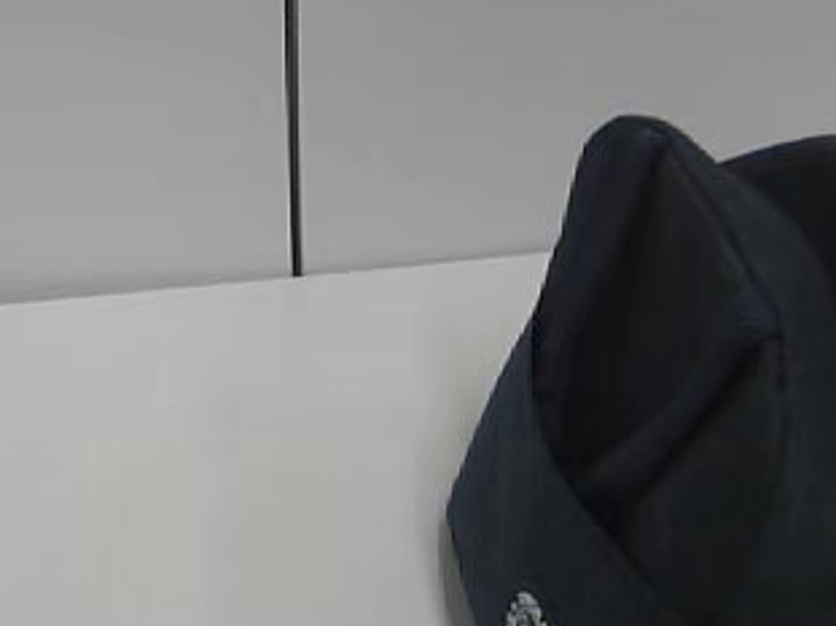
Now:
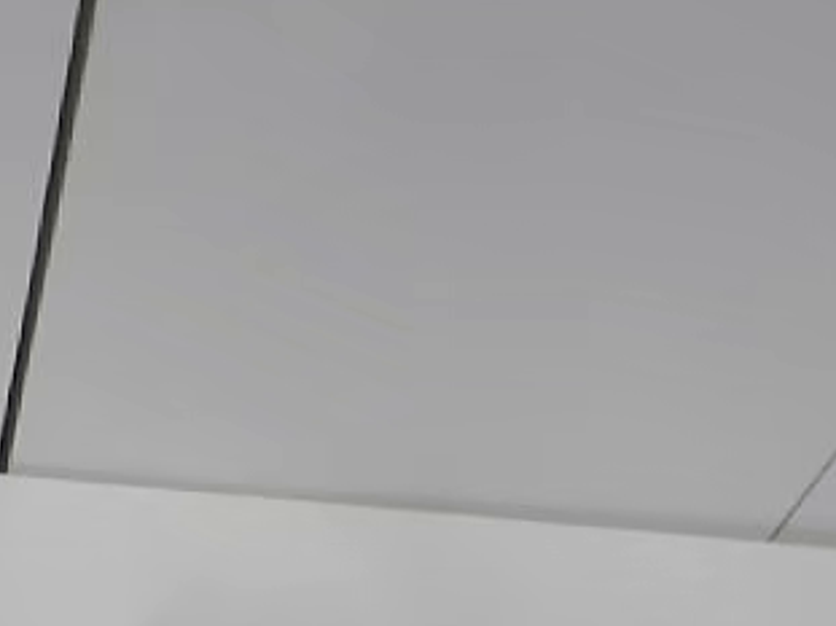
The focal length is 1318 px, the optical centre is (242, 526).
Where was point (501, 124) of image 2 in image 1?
out of view
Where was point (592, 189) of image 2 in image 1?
out of view
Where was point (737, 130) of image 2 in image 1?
out of view
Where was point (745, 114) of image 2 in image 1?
out of view
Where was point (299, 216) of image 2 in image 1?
out of view
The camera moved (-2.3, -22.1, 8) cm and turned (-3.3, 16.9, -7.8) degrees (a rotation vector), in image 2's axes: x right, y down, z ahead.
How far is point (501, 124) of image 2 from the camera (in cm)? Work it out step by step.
In image 1: out of view, so can't triangulate
Depth by eye ≈ 40.9 cm
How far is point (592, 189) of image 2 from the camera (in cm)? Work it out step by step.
In image 1: out of view, so can't triangulate
Depth by eye ≈ 43.3 cm
